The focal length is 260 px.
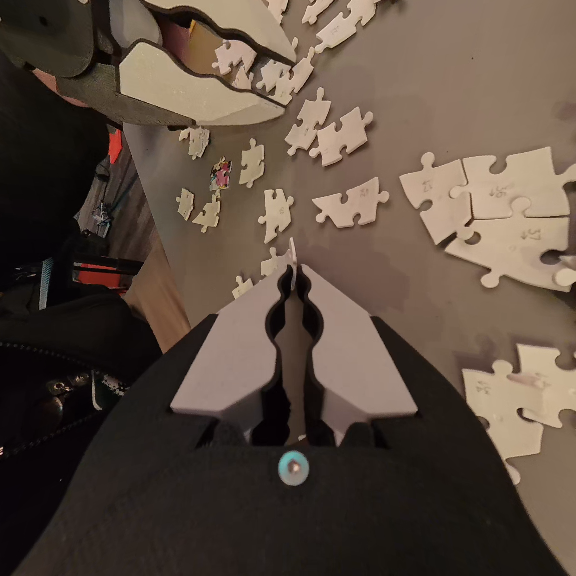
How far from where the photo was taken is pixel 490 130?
0.106m

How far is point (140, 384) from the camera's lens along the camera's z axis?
0.229 feet

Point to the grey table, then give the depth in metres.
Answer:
[450,71], 0.119 metres

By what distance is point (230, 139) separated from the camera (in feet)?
0.774

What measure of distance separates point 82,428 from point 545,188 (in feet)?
1.082

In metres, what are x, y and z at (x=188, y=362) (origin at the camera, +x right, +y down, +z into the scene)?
(-0.030, 0.022, 0.076)

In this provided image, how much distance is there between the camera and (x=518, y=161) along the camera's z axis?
0.321 ft

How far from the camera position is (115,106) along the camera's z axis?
0.152 meters

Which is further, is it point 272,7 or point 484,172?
point 272,7

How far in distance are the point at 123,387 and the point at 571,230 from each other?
0.315 meters

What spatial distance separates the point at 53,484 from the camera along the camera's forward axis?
190 mm

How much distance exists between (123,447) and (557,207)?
14.8cm

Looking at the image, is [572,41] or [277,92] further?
[277,92]

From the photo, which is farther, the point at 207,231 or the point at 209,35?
the point at 209,35

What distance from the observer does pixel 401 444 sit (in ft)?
0.184

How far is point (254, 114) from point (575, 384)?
0.655 ft

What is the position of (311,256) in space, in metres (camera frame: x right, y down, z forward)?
(0.015, -0.020, 0.162)

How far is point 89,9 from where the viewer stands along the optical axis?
0.128 meters
